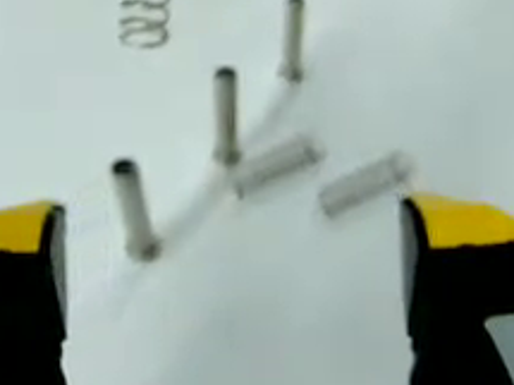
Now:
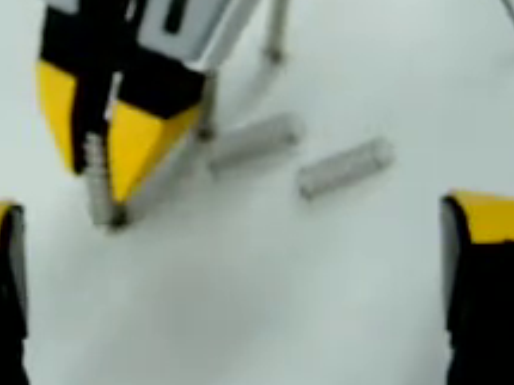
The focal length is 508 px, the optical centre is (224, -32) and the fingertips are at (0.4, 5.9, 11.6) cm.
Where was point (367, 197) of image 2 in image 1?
[388, 211]
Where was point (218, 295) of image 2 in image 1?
[249, 315]
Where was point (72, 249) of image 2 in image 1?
[108, 277]
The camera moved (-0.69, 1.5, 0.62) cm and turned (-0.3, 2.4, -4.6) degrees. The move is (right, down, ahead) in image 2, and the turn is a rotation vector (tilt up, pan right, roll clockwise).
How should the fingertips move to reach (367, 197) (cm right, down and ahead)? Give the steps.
Match in image 1: (388, 211)
Lens distortion: too large to triangulate
Estimated depth ≈ 22.4 cm
Right of the camera ≈ 7.0 cm
Down from the camera ≈ 11.2 cm
From the fingertips = (right, down, depth) - fingertips = (7.0, 11.2, 22.4) - (0.4, 5.9, 11.6) = (6.6, 5.3, 10.8) cm
Between the fingers? no
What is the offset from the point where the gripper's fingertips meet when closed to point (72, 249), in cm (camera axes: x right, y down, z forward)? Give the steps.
Match in image 1: (108, 277)
Lens distortion: too large to triangulate
Estimated depth ≈ 18.5 cm
Right of the camera ≈ -6.4 cm
Down from the camera ≈ 11.9 cm
From the fingertips = (right, down, depth) - fingertips = (-6.4, 11.9, 18.5) - (0.4, 5.9, 11.6) = (-6.8, 6.0, 6.9) cm
Between the fingers? no
